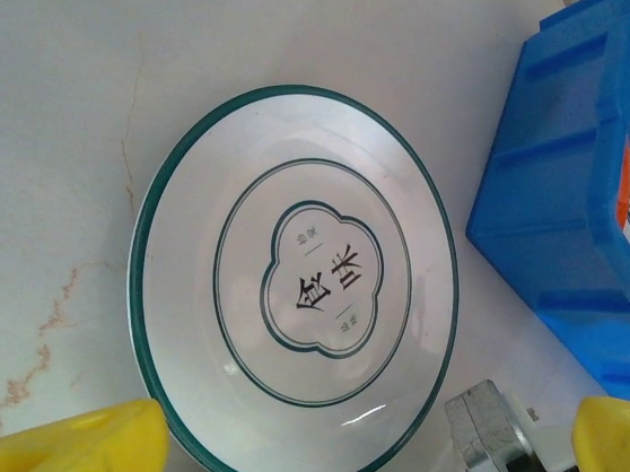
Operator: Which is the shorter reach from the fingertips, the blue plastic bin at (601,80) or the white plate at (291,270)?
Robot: The white plate.
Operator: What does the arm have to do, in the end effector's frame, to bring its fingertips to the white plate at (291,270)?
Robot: 3.4 cm left; 2.0 cm down; 10.7 cm forward.
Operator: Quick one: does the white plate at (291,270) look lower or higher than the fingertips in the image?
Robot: Higher.
